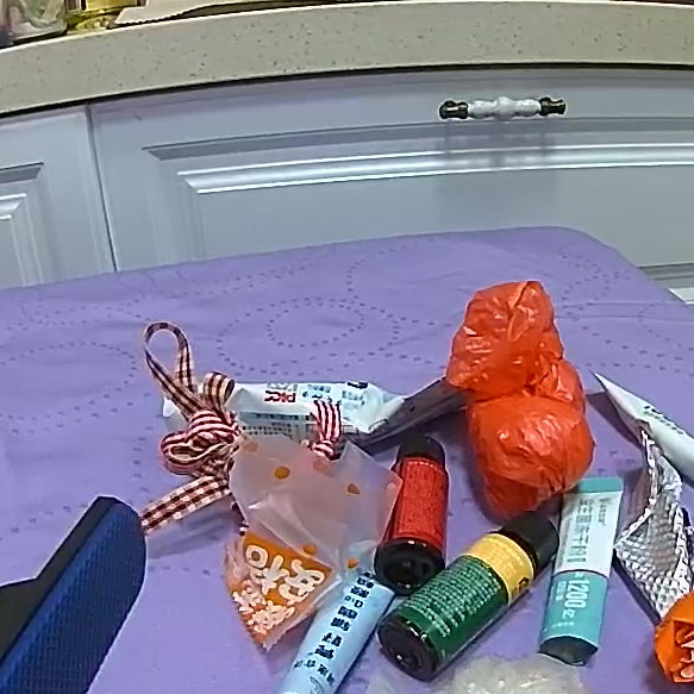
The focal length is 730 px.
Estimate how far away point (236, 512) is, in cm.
27.2
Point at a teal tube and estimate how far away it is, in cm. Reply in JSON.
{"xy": [579, 568], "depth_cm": 22.8}
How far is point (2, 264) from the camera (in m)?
0.651
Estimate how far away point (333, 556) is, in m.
0.214
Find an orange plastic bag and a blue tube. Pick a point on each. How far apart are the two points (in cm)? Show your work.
Orange plastic bag: at (523, 407), depth ≈ 26.0 cm
Blue tube: at (326, 651), depth ≈ 19.2 cm
Gap across the image ≈ 8.9 cm
Depth gap = 26.0 - 19.2 = 6.8 cm
Total distance = sqrt(gap across the image^2 + depth gap^2) = sqrt(8.9^2 + 6.8^2) = 11.2 cm
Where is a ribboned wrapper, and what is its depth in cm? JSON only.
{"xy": [297, 526], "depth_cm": 21.3}
